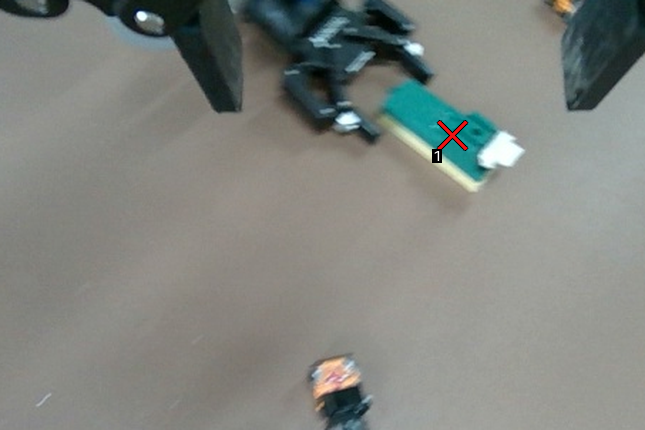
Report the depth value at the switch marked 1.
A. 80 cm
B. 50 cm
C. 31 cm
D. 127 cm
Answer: B.
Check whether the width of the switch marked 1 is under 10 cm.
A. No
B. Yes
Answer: B.
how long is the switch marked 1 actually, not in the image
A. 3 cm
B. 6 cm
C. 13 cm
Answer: C.
